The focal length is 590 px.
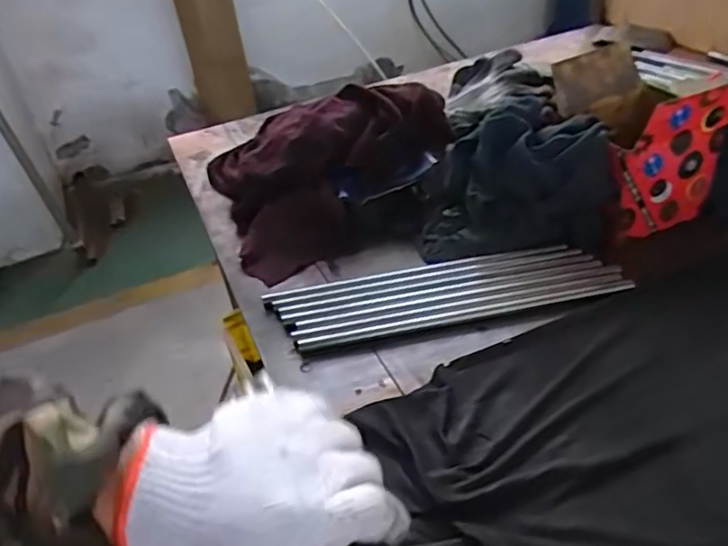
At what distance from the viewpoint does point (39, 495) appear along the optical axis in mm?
290

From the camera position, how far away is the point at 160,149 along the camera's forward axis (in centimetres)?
233.7

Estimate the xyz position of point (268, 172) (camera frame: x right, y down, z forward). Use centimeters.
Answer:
(-12.7, -13.3, 77.7)

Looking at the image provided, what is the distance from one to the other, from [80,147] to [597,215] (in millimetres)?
2080

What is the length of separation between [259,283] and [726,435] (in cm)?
47.6

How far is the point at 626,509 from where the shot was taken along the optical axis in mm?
429

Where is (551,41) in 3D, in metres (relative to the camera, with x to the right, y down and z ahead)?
(0.418, -0.515, 1.317)

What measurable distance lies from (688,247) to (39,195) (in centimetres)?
180.5

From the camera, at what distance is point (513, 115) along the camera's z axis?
67.5 centimetres

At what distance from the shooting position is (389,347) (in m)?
0.59

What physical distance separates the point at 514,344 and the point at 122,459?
388mm

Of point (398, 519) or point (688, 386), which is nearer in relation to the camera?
point (398, 519)

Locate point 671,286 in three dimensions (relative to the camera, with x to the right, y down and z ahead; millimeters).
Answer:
(317, 13, 610)

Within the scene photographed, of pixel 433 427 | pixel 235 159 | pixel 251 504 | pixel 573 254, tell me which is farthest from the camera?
pixel 235 159

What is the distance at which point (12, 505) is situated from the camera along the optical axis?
297mm

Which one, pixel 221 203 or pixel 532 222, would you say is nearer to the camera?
pixel 532 222

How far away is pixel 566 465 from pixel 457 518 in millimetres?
100

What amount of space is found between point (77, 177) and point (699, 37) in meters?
2.09

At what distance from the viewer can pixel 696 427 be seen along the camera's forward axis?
0.48 meters

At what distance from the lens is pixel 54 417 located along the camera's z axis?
1.004 feet

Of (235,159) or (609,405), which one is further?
(235,159)

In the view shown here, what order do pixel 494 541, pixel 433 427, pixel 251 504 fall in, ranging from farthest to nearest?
pixel 433 427 → pixel 494 541 → pixel 251 504

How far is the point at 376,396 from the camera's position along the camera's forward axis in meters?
0.54
